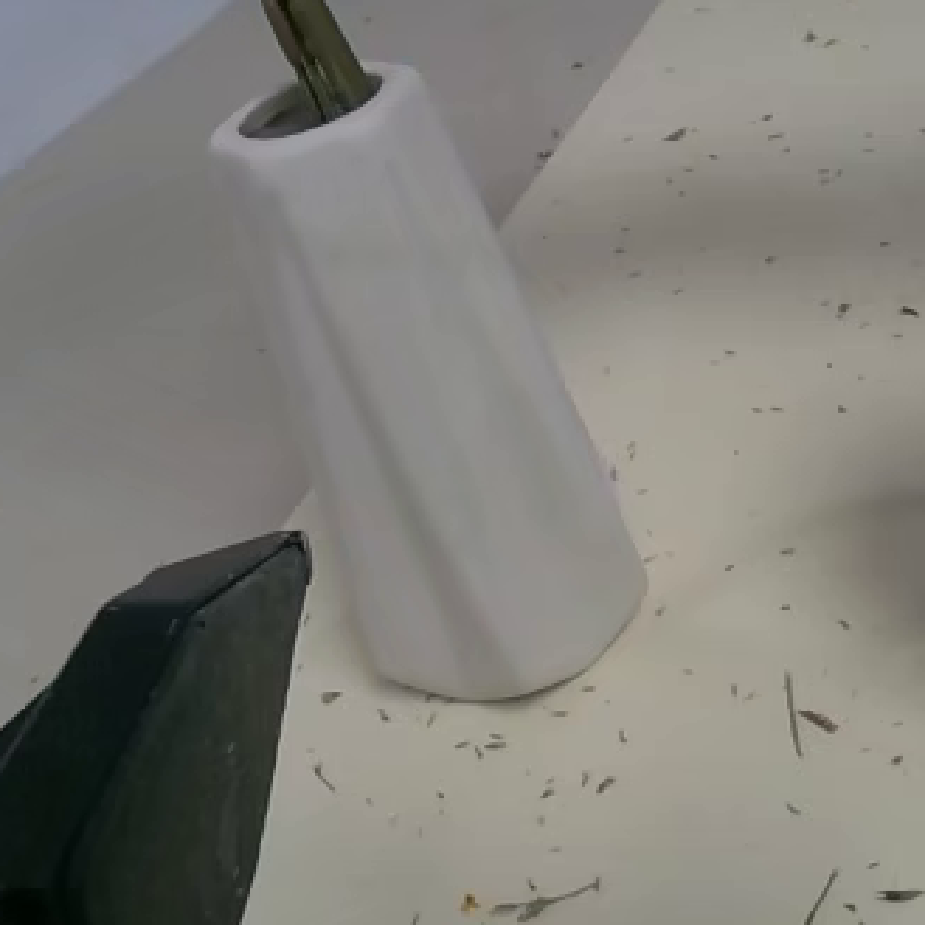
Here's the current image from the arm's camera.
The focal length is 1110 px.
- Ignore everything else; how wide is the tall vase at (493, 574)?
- Somewhere near 51 mm.
